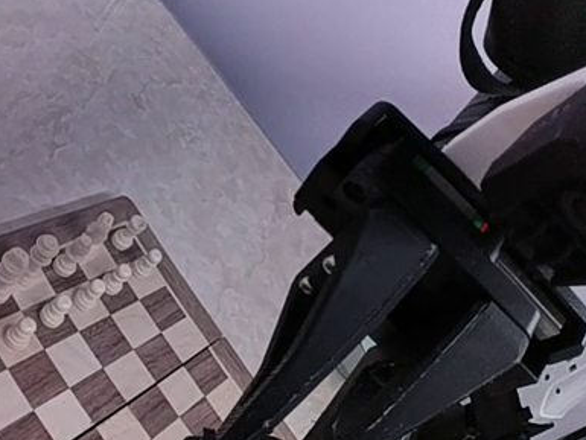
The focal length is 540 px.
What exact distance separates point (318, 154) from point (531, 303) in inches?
25.45

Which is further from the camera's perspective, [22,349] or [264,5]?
[264,5]

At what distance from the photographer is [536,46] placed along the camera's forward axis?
0.170m

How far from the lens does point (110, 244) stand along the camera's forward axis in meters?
0.402

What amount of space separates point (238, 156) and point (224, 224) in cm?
11.8

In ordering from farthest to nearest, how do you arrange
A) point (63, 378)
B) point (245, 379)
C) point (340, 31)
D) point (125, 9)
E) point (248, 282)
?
point (340, 31) → point (125, 9) → point (248, 282) → point (245, 379) → point (63, 378)

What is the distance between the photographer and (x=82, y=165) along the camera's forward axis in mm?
455

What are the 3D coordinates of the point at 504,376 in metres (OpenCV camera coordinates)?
(0.069, 0.052, 0.163)

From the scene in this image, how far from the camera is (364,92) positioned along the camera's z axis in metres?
0.716

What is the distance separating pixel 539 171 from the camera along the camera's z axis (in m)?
0.091

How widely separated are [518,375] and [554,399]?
1.259 feet

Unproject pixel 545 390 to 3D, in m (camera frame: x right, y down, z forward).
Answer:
(0.249, 0.169, 0.474)

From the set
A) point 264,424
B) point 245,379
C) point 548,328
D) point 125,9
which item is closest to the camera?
point 264,424

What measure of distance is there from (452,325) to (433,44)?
59.3 centimetres

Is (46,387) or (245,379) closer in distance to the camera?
(46,387)

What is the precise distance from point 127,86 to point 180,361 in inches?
12.63

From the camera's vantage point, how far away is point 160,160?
0.534 metres

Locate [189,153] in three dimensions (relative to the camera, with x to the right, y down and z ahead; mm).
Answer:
(-113, -73, 576)

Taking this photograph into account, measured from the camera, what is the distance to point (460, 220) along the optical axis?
0.144 m

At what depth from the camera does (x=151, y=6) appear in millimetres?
684

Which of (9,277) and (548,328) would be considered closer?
(548,328)

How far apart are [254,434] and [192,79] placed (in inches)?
23.19

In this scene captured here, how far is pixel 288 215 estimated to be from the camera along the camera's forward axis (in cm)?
64.3
